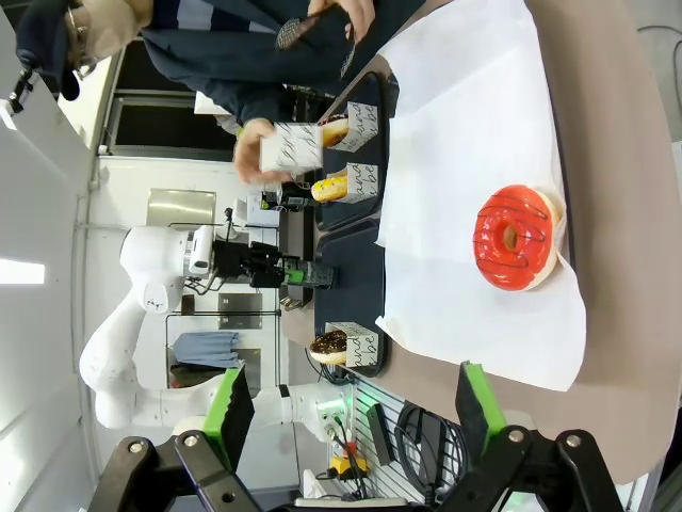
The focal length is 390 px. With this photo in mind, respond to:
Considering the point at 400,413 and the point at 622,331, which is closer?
the point at 622,331

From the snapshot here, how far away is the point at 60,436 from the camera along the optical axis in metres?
2.21

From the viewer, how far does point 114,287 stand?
9.713 ft

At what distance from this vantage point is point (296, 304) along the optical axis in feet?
3.49

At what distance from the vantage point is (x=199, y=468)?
0.08m

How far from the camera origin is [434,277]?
0.46 m

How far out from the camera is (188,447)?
87 mm

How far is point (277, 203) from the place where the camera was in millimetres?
1015

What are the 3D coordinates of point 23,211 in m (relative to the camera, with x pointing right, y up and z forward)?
(-2.051, 0.335, 1.870)

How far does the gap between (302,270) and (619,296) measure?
56.7 cm

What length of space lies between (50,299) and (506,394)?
301.6 centimetres

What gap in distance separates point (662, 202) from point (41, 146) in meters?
2.94

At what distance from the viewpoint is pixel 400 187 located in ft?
1.68

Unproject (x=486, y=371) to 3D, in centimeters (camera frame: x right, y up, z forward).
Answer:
(14.7, -11.0, 36.3)

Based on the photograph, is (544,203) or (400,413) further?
(400,413)

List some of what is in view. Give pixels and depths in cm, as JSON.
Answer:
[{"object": "red donut", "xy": [517, 236], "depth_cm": 30.4}]

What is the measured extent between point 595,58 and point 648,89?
0.06m

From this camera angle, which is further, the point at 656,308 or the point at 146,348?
the point at 146,348
